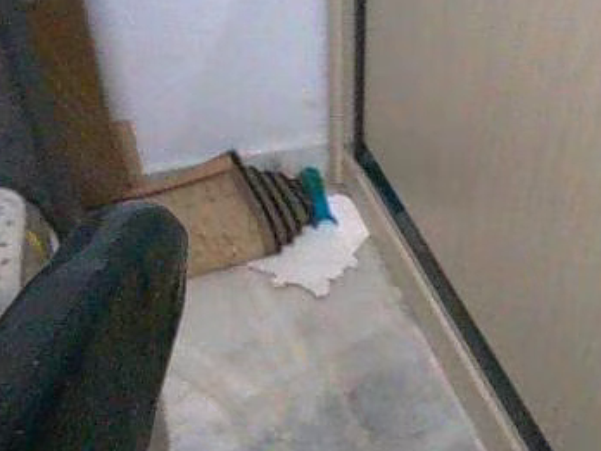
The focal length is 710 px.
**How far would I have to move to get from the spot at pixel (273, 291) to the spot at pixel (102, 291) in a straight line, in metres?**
1.126 m

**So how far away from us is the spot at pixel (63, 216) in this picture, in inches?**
Roughly 32.8 in.

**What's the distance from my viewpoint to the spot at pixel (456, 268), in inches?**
Roughly 38.9 in from the viewpoint.

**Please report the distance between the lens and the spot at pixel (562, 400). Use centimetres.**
77.0 cm or so.

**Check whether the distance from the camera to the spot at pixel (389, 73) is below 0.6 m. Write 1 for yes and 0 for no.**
0

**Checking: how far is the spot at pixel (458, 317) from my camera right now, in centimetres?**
It's about 100.7 cm away.

